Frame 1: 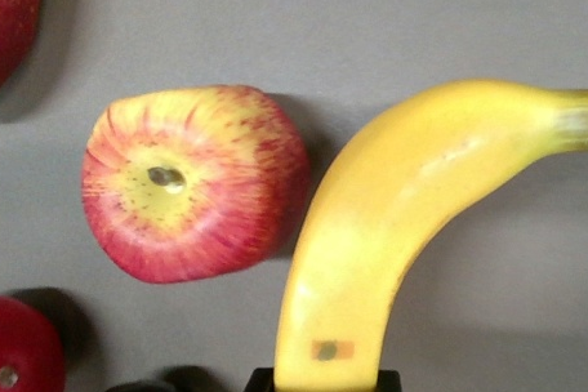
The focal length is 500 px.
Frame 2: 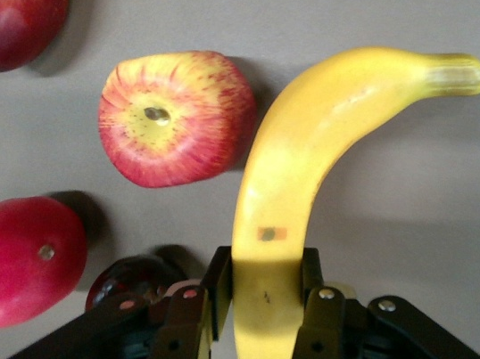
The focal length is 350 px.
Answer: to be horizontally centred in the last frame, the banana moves left.
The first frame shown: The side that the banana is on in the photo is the right.
